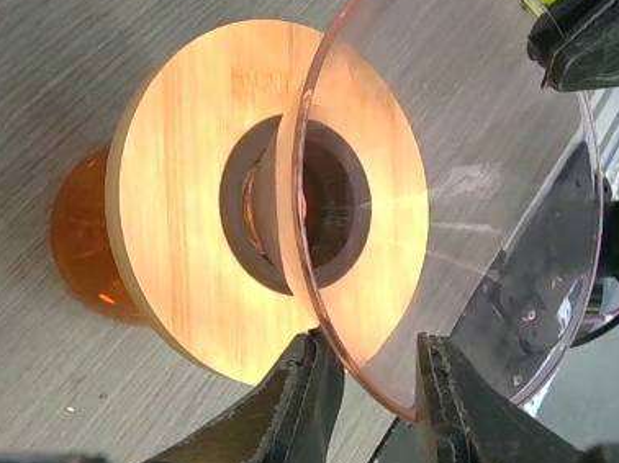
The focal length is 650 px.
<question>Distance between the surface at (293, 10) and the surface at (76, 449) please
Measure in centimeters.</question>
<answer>26.5 cm.</answer>
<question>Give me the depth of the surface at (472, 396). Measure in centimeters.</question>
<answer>9.8 cm.</answer>
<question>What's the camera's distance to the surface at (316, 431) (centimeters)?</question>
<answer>10.7 cm.</answer>
